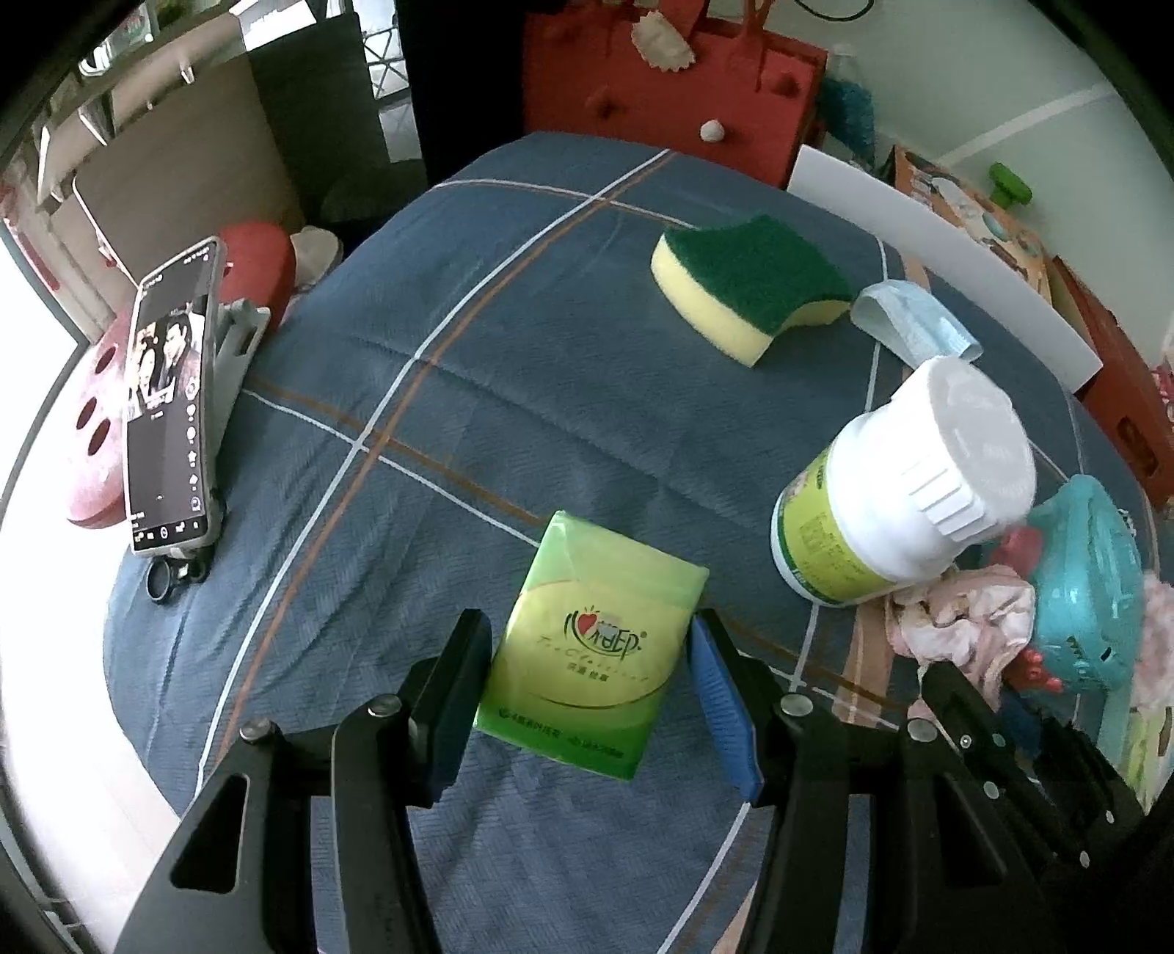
(1) From this photo, how wide is the green tissue pack? A rough figure will do. Answer in a sentence.
Solution: To grasp the green tissue pack, the gripper must open about 4 cm.
(2) Depth estimate for the blue plaid bedspread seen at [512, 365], please. A rough figure will do. Answer in a sentence.
Solution: From where the picture was taken, the blue plaid bedspread is about 19 cm away.
(3) Quick one: the green tissue pack or the green-and-yellow sponge, which is farther out from the camera? Answer in a sentence.
Solution: Of the two, the green-and-yellow sponge and the green tissue pack, the farther is the green-and-yellow sponge.
